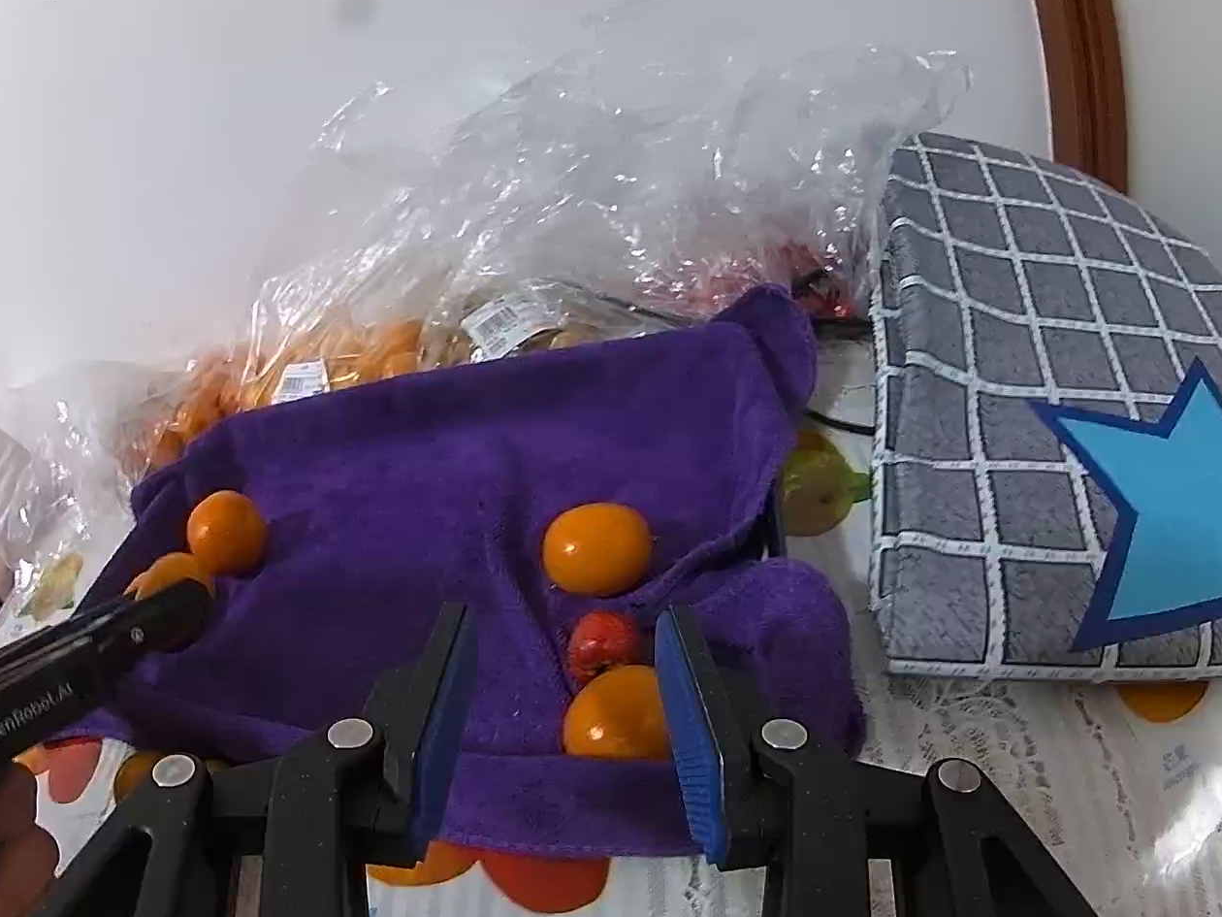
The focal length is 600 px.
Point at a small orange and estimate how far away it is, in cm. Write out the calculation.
Position in the image: (594, 545)
Endpoints: (542, 549), (651, 549)
Span in the image = 651 - 542 = 109 px
Actual span: about 3.6 cm
Distance = focal length * actual span / span in the image = 600 * 3.6 / 109 = 19.8 cm
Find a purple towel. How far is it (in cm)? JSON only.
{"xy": [401, 497], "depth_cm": 28.4}
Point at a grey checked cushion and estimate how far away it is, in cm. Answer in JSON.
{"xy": [1026, 282], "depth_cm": 20.9}
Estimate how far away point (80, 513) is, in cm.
35.7
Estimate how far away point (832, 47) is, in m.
0.326
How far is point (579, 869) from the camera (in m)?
0.135
